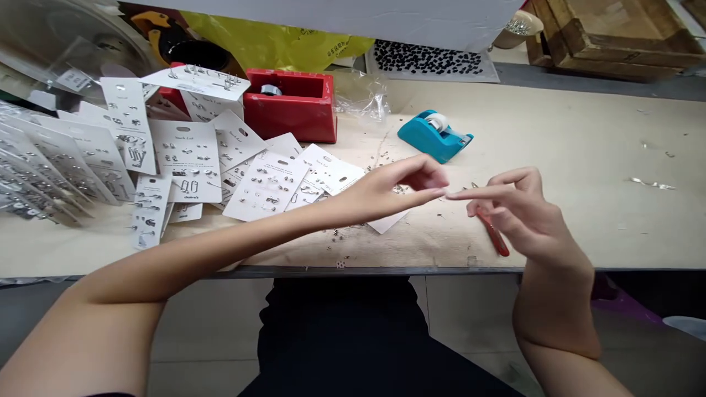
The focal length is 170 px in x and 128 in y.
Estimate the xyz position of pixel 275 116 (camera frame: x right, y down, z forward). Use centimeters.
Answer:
(-11.1, -15.6, 25.2)

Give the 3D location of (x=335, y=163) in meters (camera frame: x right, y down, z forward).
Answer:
(-0.027, -0.072, 0.271)

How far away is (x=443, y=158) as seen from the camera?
0.987 ft

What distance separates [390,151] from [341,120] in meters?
0.119

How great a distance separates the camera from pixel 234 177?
9.80 inches

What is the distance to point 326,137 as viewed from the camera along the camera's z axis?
0.299 m

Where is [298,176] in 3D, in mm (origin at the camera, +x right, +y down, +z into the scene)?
(-78, -43, 255)

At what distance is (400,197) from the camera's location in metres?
0.155

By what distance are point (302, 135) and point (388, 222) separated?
0.241 metres

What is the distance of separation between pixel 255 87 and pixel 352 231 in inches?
11.92

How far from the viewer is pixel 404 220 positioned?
28.0 cm

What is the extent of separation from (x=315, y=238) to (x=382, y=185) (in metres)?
0.168

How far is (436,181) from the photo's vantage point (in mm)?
165

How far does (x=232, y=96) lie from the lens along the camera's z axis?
181mm

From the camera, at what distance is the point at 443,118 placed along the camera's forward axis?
269 mm

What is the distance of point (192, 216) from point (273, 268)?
0.143 m

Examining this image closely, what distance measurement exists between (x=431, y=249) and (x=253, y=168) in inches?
12.09

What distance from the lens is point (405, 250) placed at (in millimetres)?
268
